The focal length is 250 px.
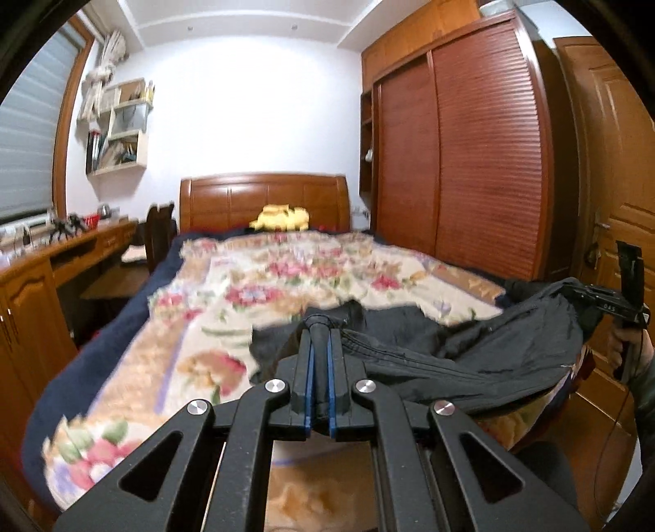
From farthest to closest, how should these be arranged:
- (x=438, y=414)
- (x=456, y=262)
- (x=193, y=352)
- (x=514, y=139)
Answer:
(x=456, y=262)
(x=514, y=139)
(x=193, y=352)
(x=438, y=414)

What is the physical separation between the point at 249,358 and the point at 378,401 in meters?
0.495

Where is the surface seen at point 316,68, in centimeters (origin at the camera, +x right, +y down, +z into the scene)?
(-3.7, -192.1, 177.0)

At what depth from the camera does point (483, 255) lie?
3.242ft

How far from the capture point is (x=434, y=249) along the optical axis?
1318 millimetres

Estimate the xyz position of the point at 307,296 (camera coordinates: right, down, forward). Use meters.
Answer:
(-0.045, 0.072, 0.846)

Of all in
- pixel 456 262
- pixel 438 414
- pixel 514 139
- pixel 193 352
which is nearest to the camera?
pixel 438 414

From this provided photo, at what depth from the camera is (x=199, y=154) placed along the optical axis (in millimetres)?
1702

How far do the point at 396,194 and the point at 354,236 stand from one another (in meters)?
0.446

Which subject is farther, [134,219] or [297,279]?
[134,219]

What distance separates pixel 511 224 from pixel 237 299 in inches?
43.52

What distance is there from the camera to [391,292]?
87.4cm

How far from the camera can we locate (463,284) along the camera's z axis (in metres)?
0.853

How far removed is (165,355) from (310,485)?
43.3 cm

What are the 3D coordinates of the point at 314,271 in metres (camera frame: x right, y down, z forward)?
(-0.026, -0.013, 1.101)

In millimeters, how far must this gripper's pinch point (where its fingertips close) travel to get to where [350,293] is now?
744

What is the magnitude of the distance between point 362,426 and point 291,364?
0.128 ft

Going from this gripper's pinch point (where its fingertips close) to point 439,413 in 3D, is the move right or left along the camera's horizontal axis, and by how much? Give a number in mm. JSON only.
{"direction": "right", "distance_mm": 36}

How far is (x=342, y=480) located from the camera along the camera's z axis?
24.3 cm

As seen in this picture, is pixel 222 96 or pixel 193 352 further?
pixel 222 96

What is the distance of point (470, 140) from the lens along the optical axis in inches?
36.57

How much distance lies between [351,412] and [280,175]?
6.843 feet

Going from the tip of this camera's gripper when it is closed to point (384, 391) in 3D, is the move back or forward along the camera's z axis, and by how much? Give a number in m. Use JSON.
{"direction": "back", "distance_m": 0.059}

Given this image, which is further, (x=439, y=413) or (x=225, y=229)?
(x=225, y=229)

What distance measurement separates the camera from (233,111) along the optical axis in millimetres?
1686

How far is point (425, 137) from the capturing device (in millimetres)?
1234

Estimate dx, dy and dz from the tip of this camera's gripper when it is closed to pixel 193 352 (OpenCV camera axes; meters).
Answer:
(-0.290, 0.143, 0.376)
